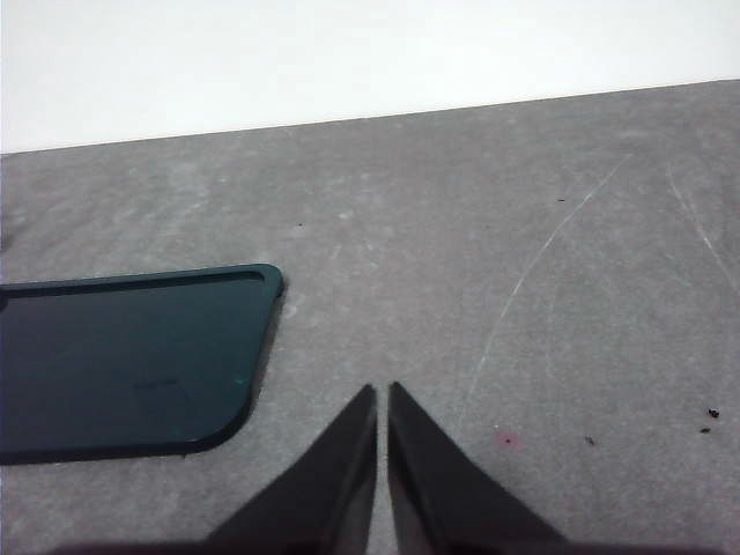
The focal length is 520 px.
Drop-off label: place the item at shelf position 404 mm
[request] how far sideways is the dark tray at (x=117, y=360) from the tool tip
[reply] 16.1 centimetres left.
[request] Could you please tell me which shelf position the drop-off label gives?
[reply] The label gives a shelf position of 404 mm.
[request] How much further along its pointing direction must the tool tip go to reach the level of the dark tray at (x=117, y=360)?
[reply] 17.7 centimetres.
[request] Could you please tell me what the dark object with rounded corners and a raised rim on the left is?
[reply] A shallow tray
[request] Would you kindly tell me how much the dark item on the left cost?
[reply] I'm sorry, but its price can't be told from the photo.
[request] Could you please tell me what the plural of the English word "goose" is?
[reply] Geese
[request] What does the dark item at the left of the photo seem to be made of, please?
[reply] It seems to be made of smooth plastic.
